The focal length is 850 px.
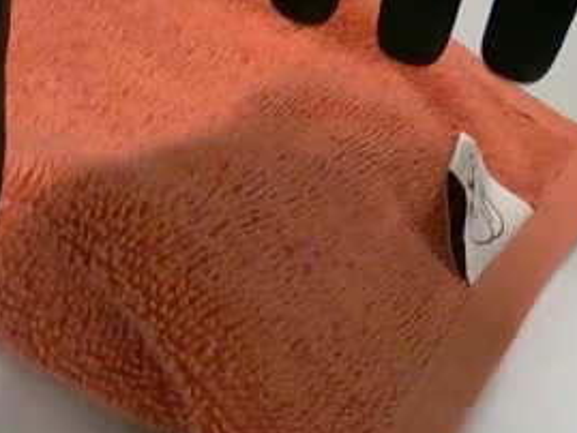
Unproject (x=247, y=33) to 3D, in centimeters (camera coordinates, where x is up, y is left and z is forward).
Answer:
(5.9, 1.3, 27.2)

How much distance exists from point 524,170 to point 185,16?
119mm

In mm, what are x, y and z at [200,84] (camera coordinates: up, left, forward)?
(38, 25, 249)

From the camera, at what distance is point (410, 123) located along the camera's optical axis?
259 mm

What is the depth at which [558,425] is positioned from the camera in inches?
8.63

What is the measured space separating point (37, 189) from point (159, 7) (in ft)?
0.329

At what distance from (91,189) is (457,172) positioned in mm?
109

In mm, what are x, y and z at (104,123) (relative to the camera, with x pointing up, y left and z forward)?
(25, 48, 225)

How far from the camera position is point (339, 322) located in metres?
0.203

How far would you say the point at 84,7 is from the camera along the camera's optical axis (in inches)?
10.04

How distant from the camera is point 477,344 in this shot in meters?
0.217

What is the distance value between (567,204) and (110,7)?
0.152 metres

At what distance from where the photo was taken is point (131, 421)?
17.4 centimetres

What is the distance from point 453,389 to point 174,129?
0.100 meters

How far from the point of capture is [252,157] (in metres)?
0.223

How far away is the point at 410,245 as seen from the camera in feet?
0.761

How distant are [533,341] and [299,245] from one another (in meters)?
0.077

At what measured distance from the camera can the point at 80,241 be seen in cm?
18.1
